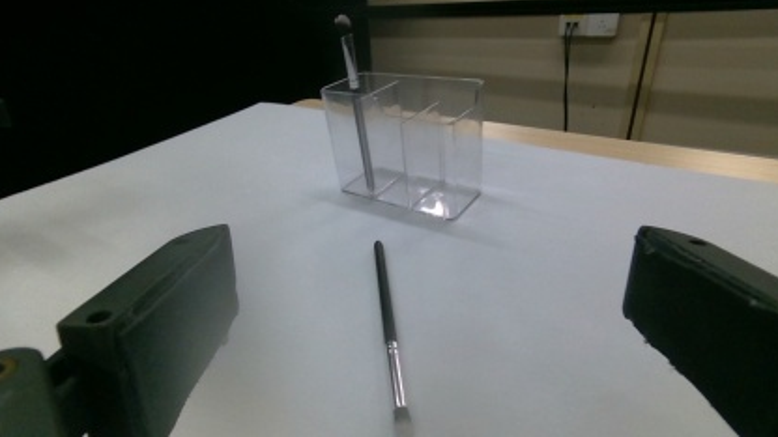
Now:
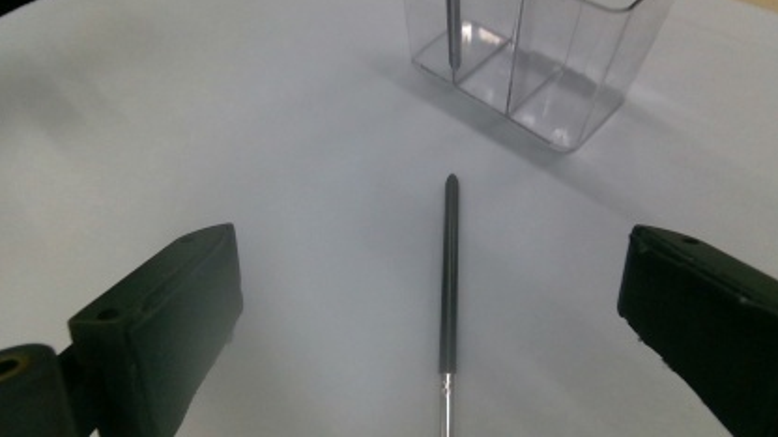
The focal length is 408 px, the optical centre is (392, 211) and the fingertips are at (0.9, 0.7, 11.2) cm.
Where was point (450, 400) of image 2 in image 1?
[398, 356]
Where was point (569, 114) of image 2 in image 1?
[448, 201]
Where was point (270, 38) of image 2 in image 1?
[234, 192]
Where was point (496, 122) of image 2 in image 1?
[403, 214]
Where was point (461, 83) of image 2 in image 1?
[376, 197]
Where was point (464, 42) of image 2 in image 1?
[375, 177]
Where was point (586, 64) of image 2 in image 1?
[453, 178]
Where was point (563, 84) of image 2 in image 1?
[442, 190]
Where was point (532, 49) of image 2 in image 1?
[417, 175]
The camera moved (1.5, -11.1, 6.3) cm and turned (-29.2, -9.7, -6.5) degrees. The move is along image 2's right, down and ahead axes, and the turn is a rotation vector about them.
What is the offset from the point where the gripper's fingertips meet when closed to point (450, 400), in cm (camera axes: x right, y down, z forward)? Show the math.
Same point in image 1: (398, 356)
Lens distortion: small
Without the rotation = (398, 356) rotated by (29.2, 9.7, 6.5) degrees = (463, 146)
Disparity in y = 146 − 400 = -254 px
Pixels from centre = 146 − 211 = -65 px
Depth = (focal length × move down − pixels from centre × move ahead) / disparity = (408 × (-11.1) − (-65) × 6.3) / (-254) = (-4528.8 − (-409.5)) / (-254) = -4119.3 / (-254) = 16.2 cm
Right of the camera = (x − centre x) × depth / focal length = (450 − 392) × 16.2 / 408 = 2.3 cm
Down from the camera = (y − centre y) × depth / focal length = (400 − 211) × 16.2 / 408 = 7.5 cm
From the fingertips = (right, down, depth) − fingertips = (2.3, 7.5, 16.2) − (0.9, 0.7, 11.2) = (1.4, 6.8, 5.0) cm
Is that point where the fingertips would close? no
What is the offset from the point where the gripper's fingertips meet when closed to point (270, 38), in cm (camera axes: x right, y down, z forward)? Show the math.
Same point in image 1: (234, 192)
Lens distortion: small
Without the rotation = (234, 192) rotated by (29.2, 9.7, 6.5) degrees = (306, -53)
Disparity in y = -53 − 38 = -91 px
Pixels from centre = -53 − 211 = -264 px
Depth = (focal length × move down − pixels from centre × move ahead) / disparity = (408 × (-11.1) − (-264) × 6.3) / (-91) = (-4528.8 − (-1663.2)) / (-91) = -2865.6 / (-91) = 31.5 cm
Right of the camera ≈ -9.5 cm
Down from the camera ≈ -13.5 cm
From the fingertips = (right, down, depth) − fingertips = (-9.5, -13.5, 31.5) − (0.9, 0.7, 11.2) = (-10.4, -14.2, 20.3) cm
Is that point where the fingertips would close? no
